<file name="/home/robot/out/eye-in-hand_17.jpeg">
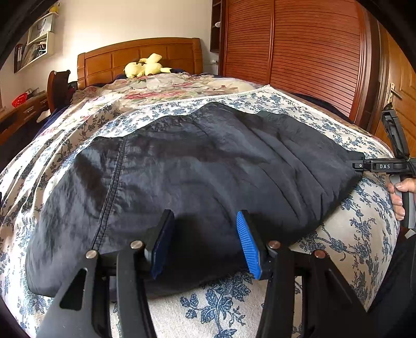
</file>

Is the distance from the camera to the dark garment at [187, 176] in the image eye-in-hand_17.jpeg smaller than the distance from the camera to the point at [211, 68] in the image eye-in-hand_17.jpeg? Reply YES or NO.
YES
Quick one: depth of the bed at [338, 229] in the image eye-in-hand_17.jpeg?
The bed at [338, 229] in the image eye-in-hand_17.jpeg sits about 0.133 m away.
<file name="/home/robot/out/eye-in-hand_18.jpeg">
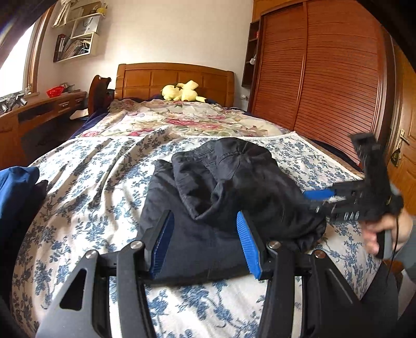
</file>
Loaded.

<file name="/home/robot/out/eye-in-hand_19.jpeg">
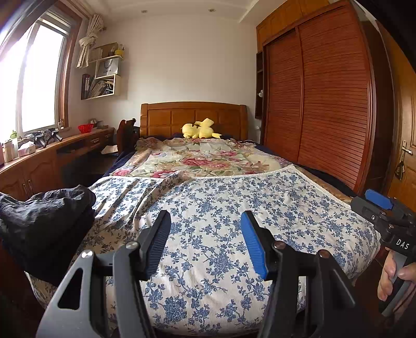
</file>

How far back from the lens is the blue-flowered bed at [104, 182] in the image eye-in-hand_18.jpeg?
About 0.317 m.
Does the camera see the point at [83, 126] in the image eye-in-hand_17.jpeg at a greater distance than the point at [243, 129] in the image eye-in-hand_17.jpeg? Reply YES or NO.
YES
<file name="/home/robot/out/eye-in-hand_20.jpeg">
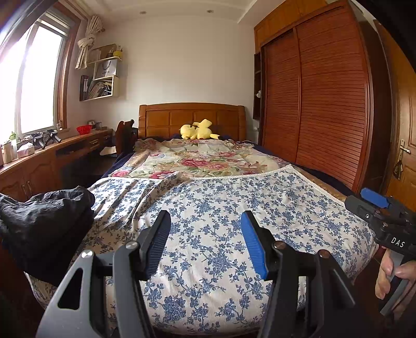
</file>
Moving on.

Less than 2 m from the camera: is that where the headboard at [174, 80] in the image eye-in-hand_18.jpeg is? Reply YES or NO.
YES
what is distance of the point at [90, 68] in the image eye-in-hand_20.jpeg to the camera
1.365 m.
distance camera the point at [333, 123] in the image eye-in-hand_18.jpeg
Maybe 0.759 m.
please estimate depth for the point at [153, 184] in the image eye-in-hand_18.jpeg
It's about 0.292 m away.
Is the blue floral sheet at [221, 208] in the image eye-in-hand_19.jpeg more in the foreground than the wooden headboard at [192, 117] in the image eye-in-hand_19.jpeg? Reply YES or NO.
YES
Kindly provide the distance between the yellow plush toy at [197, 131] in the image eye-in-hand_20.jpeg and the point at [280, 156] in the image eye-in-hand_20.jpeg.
They're about 0.986 m apart.
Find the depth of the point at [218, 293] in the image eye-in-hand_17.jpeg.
It's 0.100 m away.
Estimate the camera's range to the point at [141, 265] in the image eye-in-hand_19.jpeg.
I'd estimate 0.067 m.
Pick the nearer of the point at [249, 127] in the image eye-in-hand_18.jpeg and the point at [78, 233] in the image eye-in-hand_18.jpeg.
The point at [78, 233] in the image eye-in-hand_18.jpeg is nearer.
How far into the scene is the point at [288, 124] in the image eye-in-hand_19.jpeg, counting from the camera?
1.351 m or so.
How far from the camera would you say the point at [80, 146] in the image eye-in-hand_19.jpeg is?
The camera is 1.163 m from the point at [80, 146] in the image eye-in-hand_19.jpeg.
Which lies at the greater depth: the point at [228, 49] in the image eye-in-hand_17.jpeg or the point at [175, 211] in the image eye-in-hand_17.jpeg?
Probably the point at [228, 49] in the image eye-in-hand_17.jpeg.
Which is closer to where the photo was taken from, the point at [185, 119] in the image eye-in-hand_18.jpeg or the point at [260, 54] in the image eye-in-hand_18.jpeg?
The point at [185, 119] in the image eye-in-hand_18.jpeg is closer to the camera.
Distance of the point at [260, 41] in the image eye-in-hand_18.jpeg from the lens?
Estimated at 1.253 m.
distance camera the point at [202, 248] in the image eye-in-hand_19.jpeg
The camera is 0.423 m from the point at [202, 248] in the image eye-in-hand_19.jpeg.
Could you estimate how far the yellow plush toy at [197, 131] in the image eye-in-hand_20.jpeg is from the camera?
The yellow plush toy at [197, 131] in the image eye-in-hand_20.jpeg sits about 1.862 m away.
